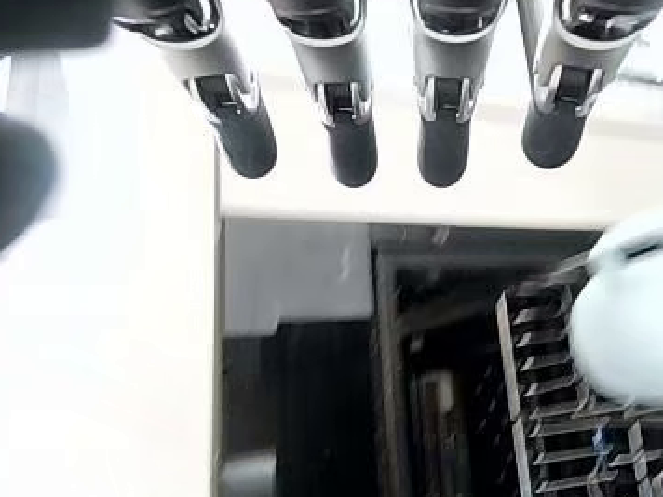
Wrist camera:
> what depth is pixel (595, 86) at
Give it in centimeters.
I'd say 12.2 centimeters.
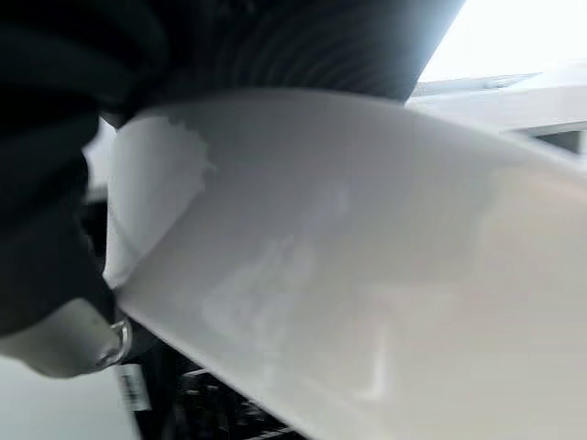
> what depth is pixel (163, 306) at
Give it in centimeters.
I'd say 7.3 centimeters.
